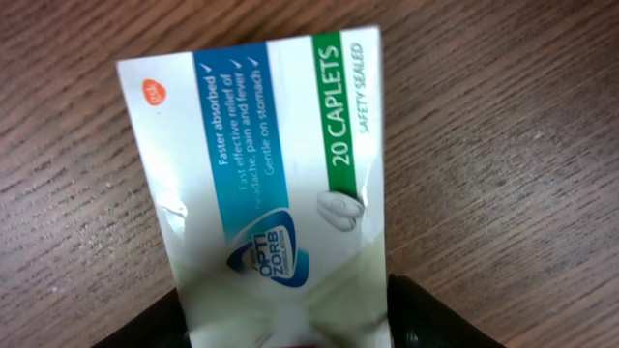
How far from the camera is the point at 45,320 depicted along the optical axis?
9.7cm

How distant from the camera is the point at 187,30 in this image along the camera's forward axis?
0.266 ft

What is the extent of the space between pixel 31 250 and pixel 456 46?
0.446ft

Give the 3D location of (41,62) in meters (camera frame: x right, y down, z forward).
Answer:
(-0.069, -0.029, 0.081)

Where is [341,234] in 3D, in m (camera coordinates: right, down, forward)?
(0.007, 0.013, 0.066)

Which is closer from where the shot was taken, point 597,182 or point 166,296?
point 166,296

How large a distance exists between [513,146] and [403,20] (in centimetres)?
5.0

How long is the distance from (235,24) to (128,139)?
4.3cm

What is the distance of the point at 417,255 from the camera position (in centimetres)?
10.0

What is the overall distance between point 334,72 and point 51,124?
7.9cm

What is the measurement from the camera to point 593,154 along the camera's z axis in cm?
9.6

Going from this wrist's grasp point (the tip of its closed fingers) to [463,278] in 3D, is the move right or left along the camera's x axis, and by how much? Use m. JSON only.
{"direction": "right", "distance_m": 0.052}

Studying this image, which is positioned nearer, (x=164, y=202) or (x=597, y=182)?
(x=164, y=202)

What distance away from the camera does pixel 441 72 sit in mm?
87

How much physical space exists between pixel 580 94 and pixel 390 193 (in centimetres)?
6.3

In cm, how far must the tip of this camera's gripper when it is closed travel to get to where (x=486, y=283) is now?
6.1

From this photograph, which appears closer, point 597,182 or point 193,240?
point 193,240

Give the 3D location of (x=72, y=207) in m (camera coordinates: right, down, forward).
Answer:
(-0.068, 0.010, 0.090)

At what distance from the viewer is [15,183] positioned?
0.087 m

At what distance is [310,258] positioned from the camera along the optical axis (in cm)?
6.7

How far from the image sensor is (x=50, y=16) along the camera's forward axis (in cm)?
7.9

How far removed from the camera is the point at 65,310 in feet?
0.318

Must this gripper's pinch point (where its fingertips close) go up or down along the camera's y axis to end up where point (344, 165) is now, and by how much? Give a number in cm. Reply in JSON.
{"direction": "up", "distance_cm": 3.6}

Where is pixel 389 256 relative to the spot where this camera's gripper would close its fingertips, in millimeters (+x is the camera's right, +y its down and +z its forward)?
(26, -8, 4)
